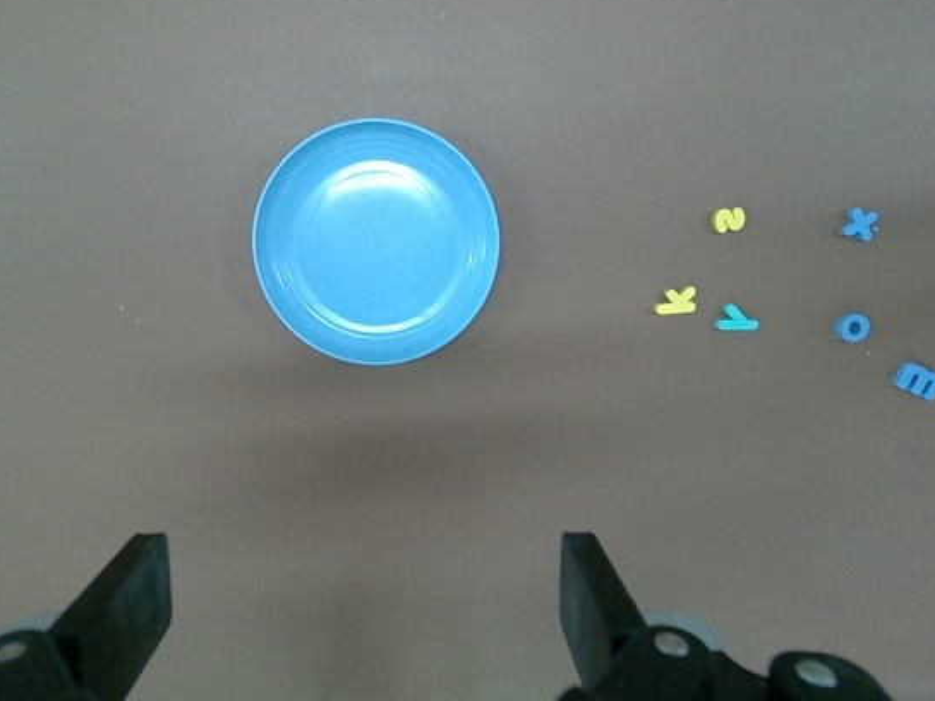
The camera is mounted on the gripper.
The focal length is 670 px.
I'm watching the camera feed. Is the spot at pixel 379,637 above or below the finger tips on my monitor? Below
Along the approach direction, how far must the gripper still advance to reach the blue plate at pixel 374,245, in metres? Roughly 0.392 metres
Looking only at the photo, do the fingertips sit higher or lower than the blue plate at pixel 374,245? Lower
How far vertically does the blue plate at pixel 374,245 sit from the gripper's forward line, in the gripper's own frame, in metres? Up 0.070 metres
